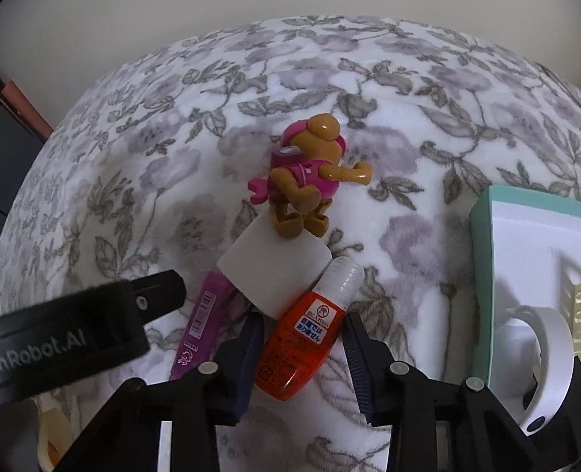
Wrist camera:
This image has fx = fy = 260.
* **depth to the floral blanket at (401,123) (m):** 0.167
* **the toy dog at (308,173) depth (from camera) (m):** 0.118
* **the teal box at (481,258) distance from viewpoint (m):** 0.104
